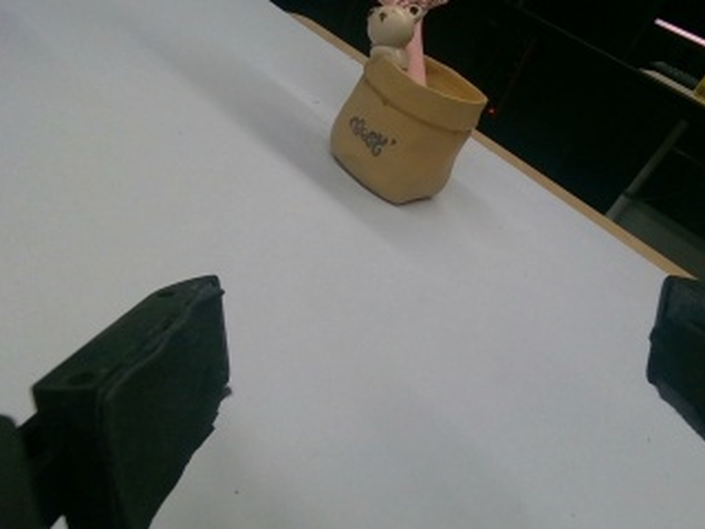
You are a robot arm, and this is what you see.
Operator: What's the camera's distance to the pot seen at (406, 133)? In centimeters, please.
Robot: Its depth is about 28.2 cm.
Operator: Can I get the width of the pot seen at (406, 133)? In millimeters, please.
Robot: It's about 78 mm across.
